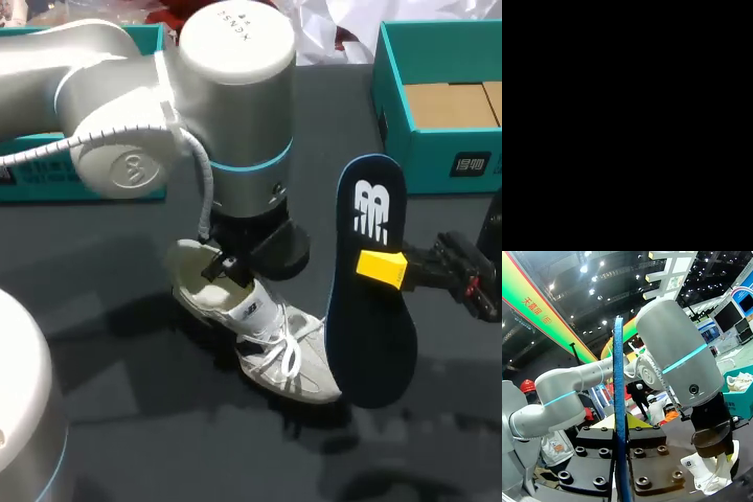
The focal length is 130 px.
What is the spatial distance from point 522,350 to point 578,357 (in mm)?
3560

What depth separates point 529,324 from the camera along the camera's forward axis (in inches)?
162.77

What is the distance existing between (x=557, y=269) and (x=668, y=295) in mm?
6412

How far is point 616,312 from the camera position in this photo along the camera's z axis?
683.4cm

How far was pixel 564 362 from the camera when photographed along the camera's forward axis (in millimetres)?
7251

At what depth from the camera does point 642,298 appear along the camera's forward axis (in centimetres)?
659.9

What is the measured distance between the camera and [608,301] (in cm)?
593.1

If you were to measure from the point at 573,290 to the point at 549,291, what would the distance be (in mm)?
1136

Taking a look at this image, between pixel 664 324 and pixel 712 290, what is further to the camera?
pixel 712 290

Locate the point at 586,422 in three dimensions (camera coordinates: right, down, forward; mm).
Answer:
(-743, 868, 2187)

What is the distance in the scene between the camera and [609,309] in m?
6.46

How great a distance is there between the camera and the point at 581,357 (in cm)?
788.3

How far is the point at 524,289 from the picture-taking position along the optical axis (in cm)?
266.8

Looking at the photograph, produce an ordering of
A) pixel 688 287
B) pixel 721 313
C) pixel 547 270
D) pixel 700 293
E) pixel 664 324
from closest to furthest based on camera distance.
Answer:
pixel 664 324
pixel 547 270
pixel 721 313
pixel 688 287
pixel 700 293

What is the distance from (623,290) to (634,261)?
1.83 metres

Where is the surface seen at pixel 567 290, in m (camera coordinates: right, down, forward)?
(-2.638, -3.808, 4.287)

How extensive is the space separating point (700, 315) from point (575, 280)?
8867mm

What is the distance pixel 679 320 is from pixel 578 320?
7249 millimetres

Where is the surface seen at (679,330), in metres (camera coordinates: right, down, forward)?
(0.080, -0.069, 0.174)

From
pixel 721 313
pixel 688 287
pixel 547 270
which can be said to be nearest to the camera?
pixel 547 270

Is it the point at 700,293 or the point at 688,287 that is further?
the point at 700,293

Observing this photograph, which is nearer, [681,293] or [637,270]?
[637,270]

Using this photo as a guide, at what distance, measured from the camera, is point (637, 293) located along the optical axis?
6.16 m
